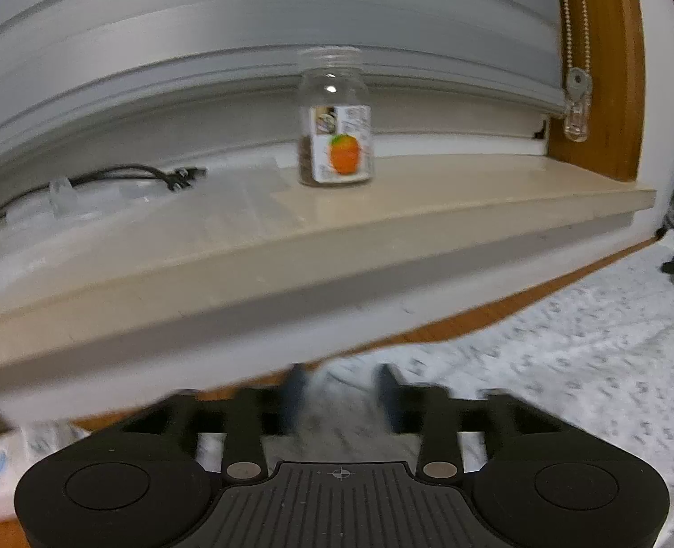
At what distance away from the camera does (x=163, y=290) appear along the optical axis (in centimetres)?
12.7

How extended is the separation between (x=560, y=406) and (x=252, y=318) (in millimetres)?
200

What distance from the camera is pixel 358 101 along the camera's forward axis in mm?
183

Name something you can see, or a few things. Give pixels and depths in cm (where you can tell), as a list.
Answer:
- beige window sill (379, 217)
- orange label (337, 119): 17.8 cm
- black cable (124, 175)

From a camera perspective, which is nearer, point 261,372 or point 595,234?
point 261,372

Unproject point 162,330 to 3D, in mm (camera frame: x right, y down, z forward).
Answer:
(-104, 33, 178)

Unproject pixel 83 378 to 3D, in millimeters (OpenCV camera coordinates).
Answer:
(-167, 66, 166)

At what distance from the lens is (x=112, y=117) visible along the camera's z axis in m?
0.163

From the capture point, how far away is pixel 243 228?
5.79 inches

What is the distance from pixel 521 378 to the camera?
0.604ft

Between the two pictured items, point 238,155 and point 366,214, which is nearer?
point 366,214

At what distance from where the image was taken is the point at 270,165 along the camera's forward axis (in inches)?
9.11

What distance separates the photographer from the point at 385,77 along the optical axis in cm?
21.6

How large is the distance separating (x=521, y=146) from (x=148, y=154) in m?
0.384

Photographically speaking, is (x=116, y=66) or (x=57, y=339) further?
(x=116, y=66)

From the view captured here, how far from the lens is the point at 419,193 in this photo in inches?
7.36

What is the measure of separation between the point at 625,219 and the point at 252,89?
487mm
